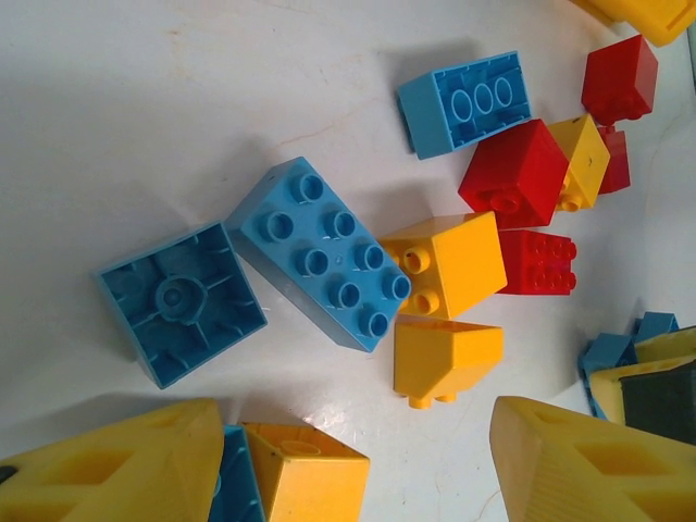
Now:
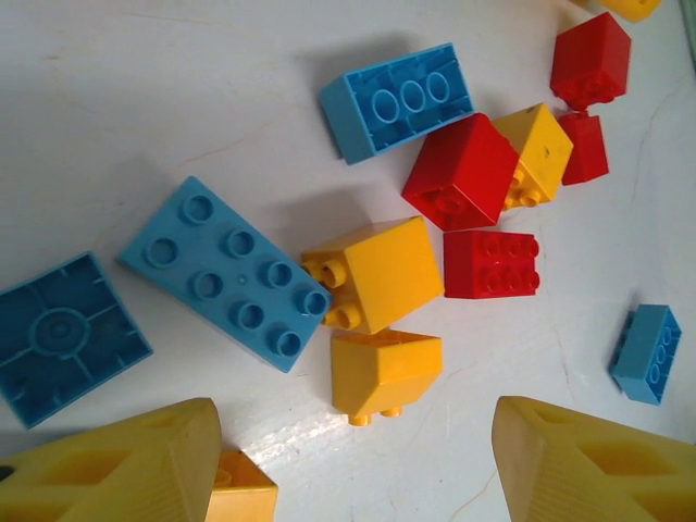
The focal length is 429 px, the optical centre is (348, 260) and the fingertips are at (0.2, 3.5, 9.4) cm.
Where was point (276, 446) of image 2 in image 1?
[344, 425]
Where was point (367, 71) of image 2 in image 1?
[450, 70]
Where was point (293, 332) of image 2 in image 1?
[381, 313]
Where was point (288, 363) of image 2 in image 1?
[372, 344]
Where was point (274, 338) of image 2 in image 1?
[365, 318]
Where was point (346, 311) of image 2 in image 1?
[427, 296]
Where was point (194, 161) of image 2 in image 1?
[288, 143]
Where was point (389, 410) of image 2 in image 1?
[445, 396]
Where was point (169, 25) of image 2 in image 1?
[273, 11]
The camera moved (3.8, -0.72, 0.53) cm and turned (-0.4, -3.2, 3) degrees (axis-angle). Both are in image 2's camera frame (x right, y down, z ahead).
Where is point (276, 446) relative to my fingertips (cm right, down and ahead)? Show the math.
Match in image 1: (344, 425)
Lens distortion: small
Corrected for the turn = (344, 425) rotated by (0.4, 3.2, -3) degrees = (377, 421)
Parallax in x = 377 - 276 = 101 px
Pixels from centre = 377 - 348 = 29 px
Depth = (focal length · move right - pixels from centre · move ahead) / parallax = (429 · 3.8 - 29 · 0.53) / 101 = (1630.2 - 15.37) / 101 = 1614.83 / 101 = 16.0 cm
Right of the camera = (x - centre x) · depth / focal length = (276 - 348) · 16.0 / 429 = -2.7 cm
Down from the camera = (y - centre y) · depth / focal length = (446 - 260) · 16.0 / 429 = 6.9 cm
Offset = (right, down, depth) - fingertips = (-2.7, 6.9, 16.0) - (0.2, 3.5, 9.4) = (-2.9, 3.4, 6.6) cm
Is that point where the fingertips would close? no
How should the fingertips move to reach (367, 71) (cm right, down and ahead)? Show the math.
Match in image 1: (450, 70)
Lens distortion: small
Corrected for the turn = (450, 70) rotated by (0.4, 3.2, -3) degrees = (466, 58)
Parallax in x = 466 - 367 = 99 px
Pixels from centre = 466 - 348 = 118 px
Depth = (focal length · move right - pixels from centre · move ahead) / parallax = (429 · 3.8 - 118 · 0.53) / 99 = (1630.2 - 62.54) / 99 = 1567.66 / 99 = 15.8 cm
Right of the camera = (x - centre x) · depth / focal length = (367 - 348) · 15.8 / 429 = 0.7 cm
Down from the camera = (y - centre y) · depth / focal length = (71 - 260) · 15.8 / 429 = -7.0 cm
Offset = (right, down, depth) - fingertips = (0.7, -7.0, 15.8) - (0.2, 3.5, 9.4) = (0.5, -10.5, 6.4) cm
Is that point where the fingertips would close? no
